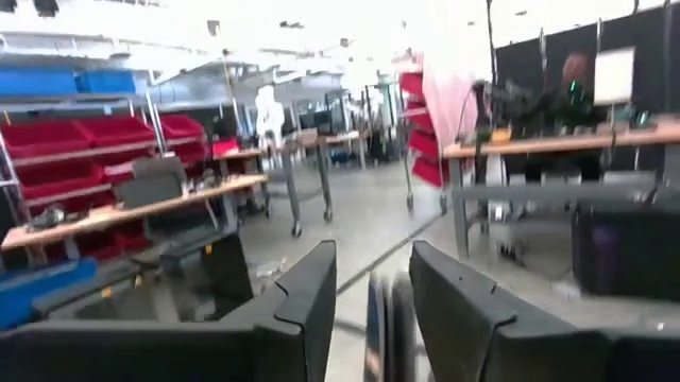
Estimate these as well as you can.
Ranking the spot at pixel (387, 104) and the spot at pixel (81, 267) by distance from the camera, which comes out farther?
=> The spot at pixel (387, 104).
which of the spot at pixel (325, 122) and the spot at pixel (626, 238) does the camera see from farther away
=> The spot at pixel (325, 122).
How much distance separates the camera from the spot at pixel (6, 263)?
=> 8.3 feet.
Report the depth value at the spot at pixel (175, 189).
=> 8.8 feet.
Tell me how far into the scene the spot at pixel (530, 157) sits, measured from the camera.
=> 7.9 feet.
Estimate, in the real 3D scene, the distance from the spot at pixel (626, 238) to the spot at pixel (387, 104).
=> 14.2 feet.
